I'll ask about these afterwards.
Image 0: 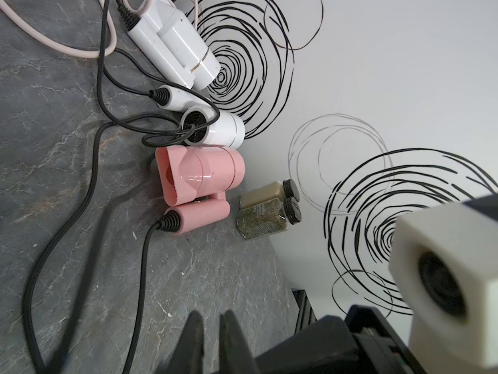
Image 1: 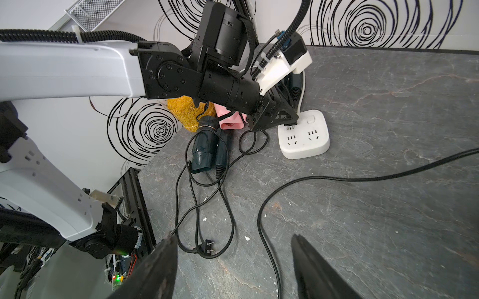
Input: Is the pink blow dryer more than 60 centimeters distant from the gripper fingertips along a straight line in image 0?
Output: No
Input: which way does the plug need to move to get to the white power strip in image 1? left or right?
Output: Right
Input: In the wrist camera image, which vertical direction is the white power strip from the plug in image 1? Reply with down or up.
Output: Up
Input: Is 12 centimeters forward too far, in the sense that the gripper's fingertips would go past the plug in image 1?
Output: No
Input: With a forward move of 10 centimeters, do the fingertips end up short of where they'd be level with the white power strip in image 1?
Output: Yes
